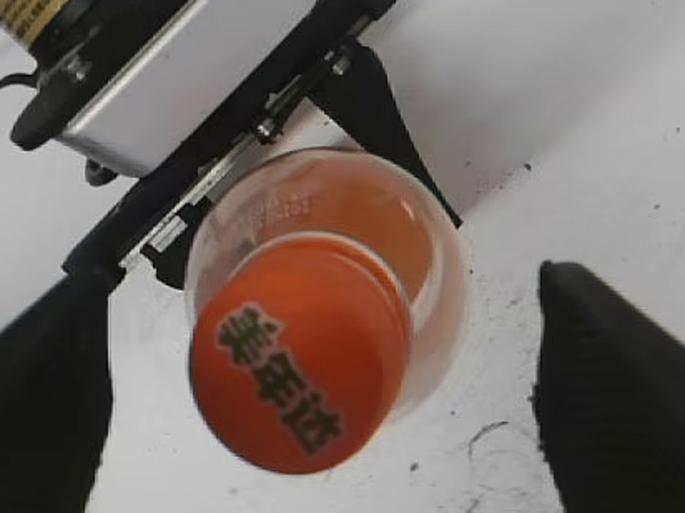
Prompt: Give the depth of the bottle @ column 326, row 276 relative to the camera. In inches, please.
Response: 4.6 in or so.

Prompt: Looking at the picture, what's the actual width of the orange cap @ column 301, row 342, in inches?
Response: Roughly 1.3 in.

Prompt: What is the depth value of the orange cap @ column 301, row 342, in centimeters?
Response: 11.4 cm, roughly.

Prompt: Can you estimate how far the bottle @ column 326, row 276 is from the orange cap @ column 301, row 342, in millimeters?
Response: Around 10 mm.

